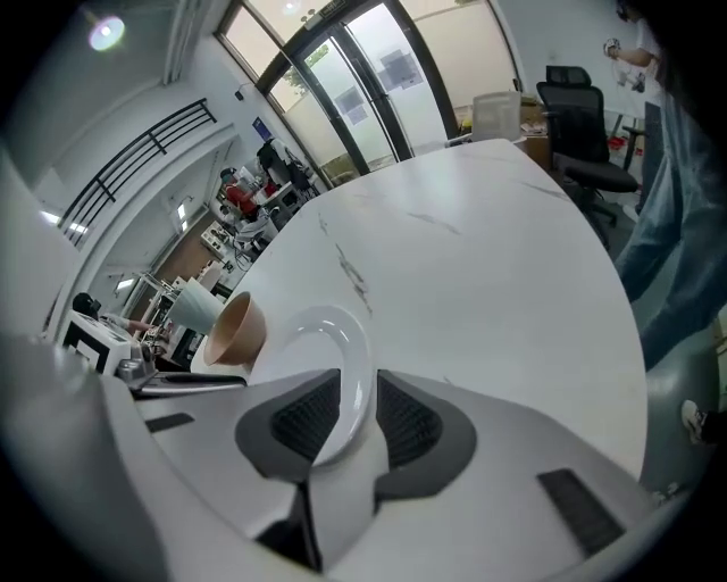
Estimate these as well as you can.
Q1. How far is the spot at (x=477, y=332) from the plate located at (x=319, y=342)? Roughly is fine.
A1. Around 146 mm.

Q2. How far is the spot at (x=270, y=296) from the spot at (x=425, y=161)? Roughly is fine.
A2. Around 456 mm.

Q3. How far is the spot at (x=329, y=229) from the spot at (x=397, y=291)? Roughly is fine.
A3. Around 240 mm.

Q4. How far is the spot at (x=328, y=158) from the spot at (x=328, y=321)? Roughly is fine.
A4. Around 3695 mm.

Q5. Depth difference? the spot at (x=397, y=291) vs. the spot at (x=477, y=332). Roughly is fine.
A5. Around 58 mm.

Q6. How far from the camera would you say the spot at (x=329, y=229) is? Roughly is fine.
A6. Around 344 mm.

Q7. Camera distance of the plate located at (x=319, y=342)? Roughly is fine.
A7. Around 173 mm.

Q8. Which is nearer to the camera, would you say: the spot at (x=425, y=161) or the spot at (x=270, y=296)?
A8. The spot at (x=270, y=296).

